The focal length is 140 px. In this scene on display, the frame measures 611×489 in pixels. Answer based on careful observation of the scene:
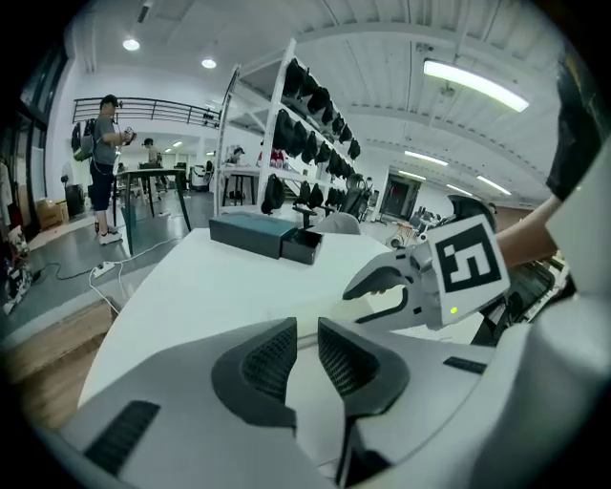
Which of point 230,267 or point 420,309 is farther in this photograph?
point 230,267

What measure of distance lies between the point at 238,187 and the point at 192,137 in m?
4.339

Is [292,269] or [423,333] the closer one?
[423,333]

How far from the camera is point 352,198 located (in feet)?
3.971

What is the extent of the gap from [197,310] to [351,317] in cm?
26.1

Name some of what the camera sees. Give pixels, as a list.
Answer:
- shelf rack [276, 103]

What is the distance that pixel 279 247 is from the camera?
0.357m

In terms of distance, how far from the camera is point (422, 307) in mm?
129

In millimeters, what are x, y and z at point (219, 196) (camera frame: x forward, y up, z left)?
(1112, 442, 778)

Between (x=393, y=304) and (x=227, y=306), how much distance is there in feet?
1.098

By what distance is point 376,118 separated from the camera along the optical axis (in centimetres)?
234.9

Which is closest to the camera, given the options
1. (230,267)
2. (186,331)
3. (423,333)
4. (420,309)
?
(420,309)

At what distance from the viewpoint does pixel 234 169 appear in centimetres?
94.9

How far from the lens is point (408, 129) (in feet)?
7.766

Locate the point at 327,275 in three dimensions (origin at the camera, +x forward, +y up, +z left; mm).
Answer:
(347, -71, -49)

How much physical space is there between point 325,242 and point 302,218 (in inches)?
33.89

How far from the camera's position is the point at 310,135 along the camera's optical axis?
0.992m

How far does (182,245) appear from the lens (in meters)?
0.345
